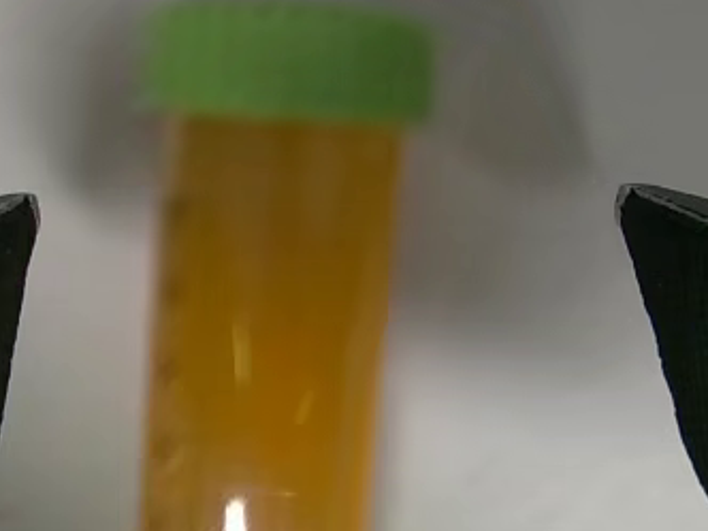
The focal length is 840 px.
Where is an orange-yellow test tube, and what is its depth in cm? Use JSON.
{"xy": [291, 99], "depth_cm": 9.4}
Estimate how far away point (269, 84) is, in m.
0.094
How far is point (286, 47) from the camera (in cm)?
9.4
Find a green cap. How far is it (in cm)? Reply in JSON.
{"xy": [224, 56], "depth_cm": 9.5}
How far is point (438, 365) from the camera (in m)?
0.112
